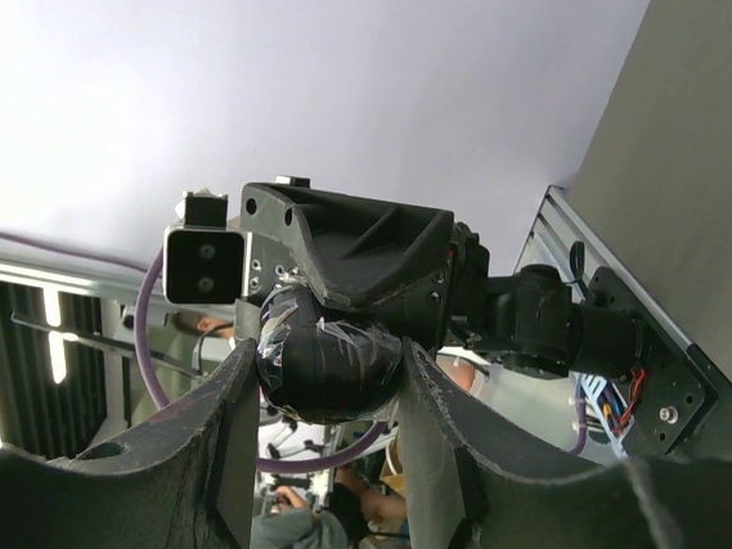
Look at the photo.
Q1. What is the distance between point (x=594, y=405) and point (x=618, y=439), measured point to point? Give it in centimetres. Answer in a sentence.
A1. The distance from point (x=594, y=405) to point (x=618, y=439) is 5.3 centimetres.

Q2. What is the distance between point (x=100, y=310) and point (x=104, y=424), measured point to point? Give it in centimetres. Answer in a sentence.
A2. The distance from point (x=100, y=310) to point (x=104, y=424) is 137.4 centimetres.

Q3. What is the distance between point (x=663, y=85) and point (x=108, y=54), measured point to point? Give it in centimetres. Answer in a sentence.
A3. The distance from point (x=663, y=85) to point (x=108, y=54) is 63.2 centimetres.

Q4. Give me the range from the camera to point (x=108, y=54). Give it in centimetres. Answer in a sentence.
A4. Looking through the camera, point (x=108, y=54) is about 62.0 centimetres away.

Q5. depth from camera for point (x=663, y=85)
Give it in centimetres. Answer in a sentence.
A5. Measured from the camera, point (x=663, y=85) is 50.1 centimetres away.

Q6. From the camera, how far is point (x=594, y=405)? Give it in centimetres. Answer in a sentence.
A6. Point (x=594, y=405) lies at roughly 51.1 centimetres from the camera.

